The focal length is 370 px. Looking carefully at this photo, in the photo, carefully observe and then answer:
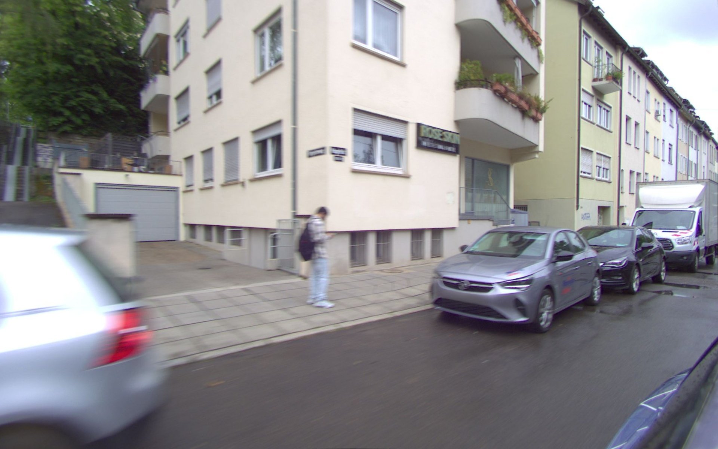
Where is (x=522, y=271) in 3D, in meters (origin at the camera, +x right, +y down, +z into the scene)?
(2.31, 0.68, 5.10)

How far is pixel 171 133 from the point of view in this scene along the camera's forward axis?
734 inches

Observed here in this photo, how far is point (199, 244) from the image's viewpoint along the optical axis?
15829 mm

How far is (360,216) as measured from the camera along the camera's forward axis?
918cm

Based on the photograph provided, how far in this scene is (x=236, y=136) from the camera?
12.5 meters

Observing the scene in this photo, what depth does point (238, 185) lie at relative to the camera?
40.7ft

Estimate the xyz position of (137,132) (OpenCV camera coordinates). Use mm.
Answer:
(-15240, -5940, 26033)

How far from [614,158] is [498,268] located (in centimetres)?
2206

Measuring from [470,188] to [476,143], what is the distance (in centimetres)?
332

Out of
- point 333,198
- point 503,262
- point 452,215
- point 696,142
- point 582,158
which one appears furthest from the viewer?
point 696,142

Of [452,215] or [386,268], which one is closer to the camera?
[386,268]

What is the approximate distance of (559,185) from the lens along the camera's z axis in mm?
19135

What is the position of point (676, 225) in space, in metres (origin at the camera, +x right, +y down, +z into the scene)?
(10.84, 0.16, 12.49)

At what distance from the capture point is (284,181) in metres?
10.1

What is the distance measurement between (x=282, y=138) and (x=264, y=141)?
220 centimetres

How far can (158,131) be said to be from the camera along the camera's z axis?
22074 mm

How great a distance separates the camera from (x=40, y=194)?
55.0 feet

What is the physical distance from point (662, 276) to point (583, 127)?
11492mm

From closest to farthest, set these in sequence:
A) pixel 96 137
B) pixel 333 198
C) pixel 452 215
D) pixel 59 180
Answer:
pixel 333 198
pixel 452 215
pixel 59 180
pixel 96 137

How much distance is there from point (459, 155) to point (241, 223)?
24.4 ft

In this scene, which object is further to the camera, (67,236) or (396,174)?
(396,174)

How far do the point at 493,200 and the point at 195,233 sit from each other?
516 inches
